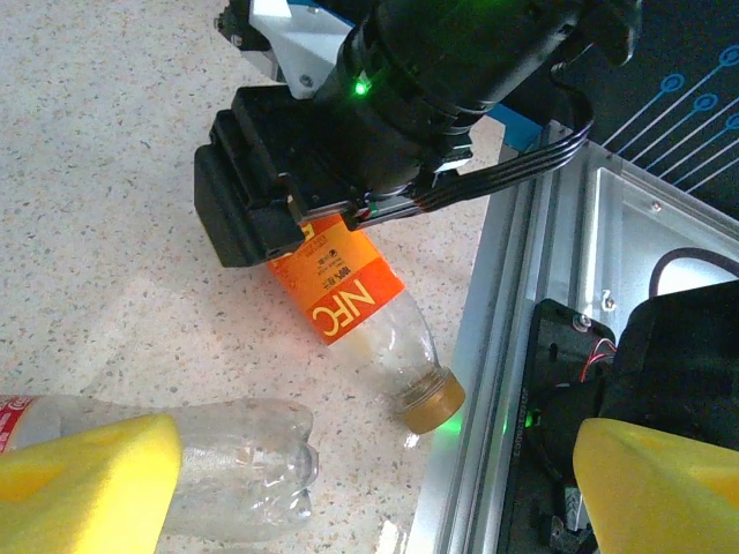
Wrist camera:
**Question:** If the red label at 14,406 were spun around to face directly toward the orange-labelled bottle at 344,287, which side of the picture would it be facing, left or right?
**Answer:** Right.

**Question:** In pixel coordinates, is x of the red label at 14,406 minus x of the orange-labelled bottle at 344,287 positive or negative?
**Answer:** Negative.

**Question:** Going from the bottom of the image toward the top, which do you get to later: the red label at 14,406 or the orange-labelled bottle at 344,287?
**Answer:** The orange-labelled bottle.

